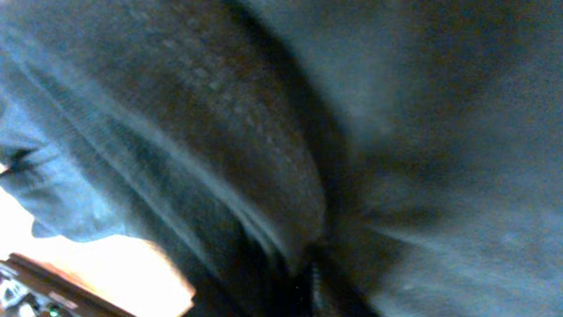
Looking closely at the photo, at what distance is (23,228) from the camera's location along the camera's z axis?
1.194 feet

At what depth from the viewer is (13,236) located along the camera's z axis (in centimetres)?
39.1

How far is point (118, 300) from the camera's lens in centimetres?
34.8

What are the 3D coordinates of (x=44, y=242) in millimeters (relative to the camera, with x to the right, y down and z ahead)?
(-298, 109, 359)

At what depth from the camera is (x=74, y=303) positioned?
1.184ft

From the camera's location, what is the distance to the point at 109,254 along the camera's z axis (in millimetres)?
306

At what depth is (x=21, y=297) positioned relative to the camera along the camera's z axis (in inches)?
14.76

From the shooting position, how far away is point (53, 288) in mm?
373

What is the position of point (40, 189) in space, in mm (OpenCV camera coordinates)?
(-199, 27, 236)

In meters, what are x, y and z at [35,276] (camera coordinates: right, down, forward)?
(-0.331, 0.163, 0.384)

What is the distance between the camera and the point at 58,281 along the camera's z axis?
0.38 metres

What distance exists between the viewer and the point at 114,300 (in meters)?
0.35
